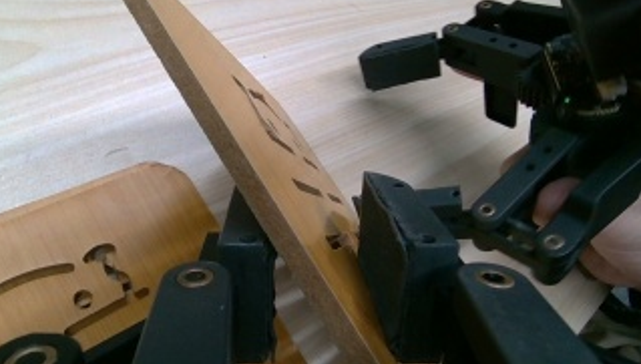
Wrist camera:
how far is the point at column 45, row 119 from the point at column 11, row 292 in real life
It comes to 72 mm.

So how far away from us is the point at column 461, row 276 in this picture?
74 mm from the camera.

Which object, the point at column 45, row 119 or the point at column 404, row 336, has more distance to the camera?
The point at column 45, row 119 is deeper.

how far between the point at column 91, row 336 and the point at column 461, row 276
~113 mm

